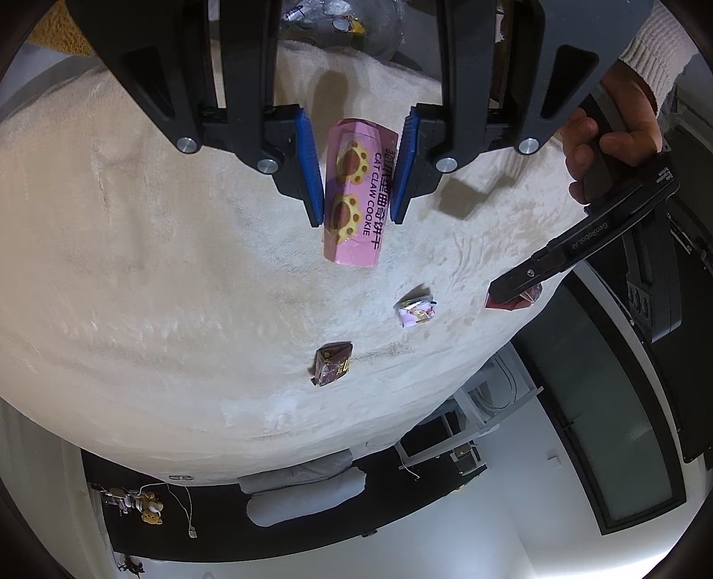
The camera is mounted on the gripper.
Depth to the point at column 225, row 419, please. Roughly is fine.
about 41cm
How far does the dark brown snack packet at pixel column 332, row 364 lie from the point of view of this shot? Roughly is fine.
about 34cm
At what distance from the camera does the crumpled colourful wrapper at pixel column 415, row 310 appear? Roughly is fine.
about 33cm
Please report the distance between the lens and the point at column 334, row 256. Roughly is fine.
about 11cm
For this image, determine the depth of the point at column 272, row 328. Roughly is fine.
about 28cm
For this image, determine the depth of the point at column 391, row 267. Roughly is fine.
about 29cm
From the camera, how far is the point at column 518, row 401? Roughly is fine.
about 117cm
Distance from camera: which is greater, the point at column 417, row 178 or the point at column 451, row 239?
the point at column 451, row 239
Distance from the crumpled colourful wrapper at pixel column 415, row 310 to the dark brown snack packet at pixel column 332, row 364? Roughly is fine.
about 13cm
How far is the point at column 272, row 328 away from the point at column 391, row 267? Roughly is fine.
about 14cm
